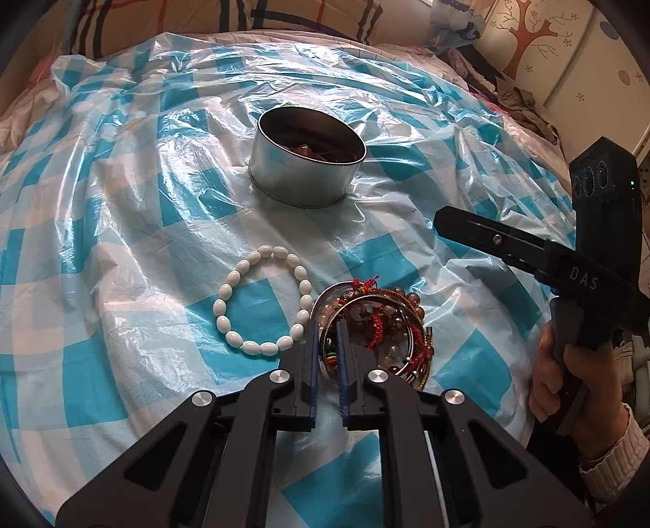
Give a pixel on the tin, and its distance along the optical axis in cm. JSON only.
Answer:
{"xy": [305, 178], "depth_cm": 18.2}

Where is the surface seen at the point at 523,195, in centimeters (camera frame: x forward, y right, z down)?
(35.8, 39.1, -13.5)

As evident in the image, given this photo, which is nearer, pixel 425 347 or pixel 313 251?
pixel 425 347

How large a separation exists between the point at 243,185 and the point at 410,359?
0.178m

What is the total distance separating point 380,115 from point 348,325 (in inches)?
11.75

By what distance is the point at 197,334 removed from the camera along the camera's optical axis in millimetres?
119

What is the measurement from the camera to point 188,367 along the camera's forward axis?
100 mm

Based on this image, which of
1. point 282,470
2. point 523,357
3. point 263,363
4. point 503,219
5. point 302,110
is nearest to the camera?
point 282,470

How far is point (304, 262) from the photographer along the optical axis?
16.9 cm

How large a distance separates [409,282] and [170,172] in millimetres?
212

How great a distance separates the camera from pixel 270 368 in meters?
0.123

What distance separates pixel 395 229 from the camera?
0.213 m

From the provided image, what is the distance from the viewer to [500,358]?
5.57 inches

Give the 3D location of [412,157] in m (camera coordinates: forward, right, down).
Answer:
(0.250, 0.100, -0.119)

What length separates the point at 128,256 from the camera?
126mm

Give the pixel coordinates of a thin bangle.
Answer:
(331, 320)

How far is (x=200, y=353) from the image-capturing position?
0.110 m

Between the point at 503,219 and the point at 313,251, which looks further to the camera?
the point at 503,219

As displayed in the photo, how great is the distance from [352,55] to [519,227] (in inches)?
24.46
